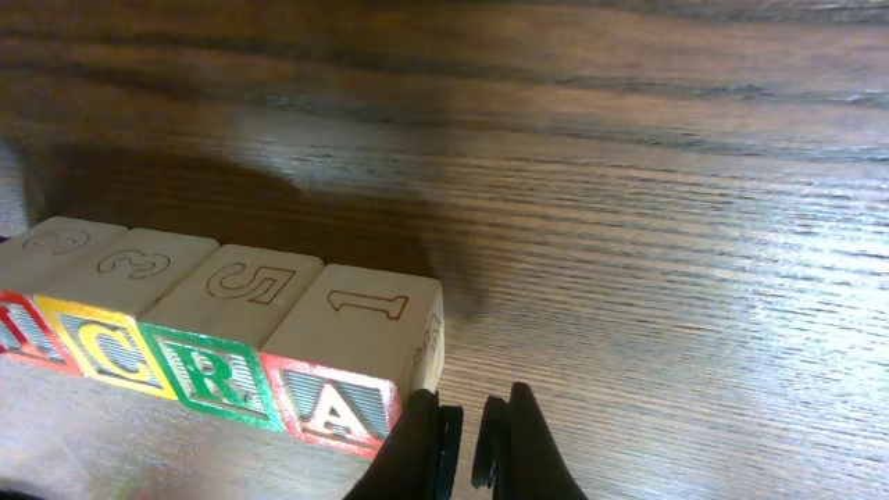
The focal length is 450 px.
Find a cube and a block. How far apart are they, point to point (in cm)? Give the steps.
Cube: at (109, 289), depth ~ 10.5 cm
Block: at (209, 327), depth ~ 9.7 cm
Offset in the image plane ~ 2.9 cm
Depth offset = 10.5 - 9.7 = 0.8 cm
Total distance = sqrt(offset in the image plane**2 + depth offset**2) = sqrt(2.9**2 + 0.8**2) = 3.0 cm
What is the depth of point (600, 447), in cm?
12.6
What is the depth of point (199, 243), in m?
0.120
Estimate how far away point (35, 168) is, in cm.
12.6
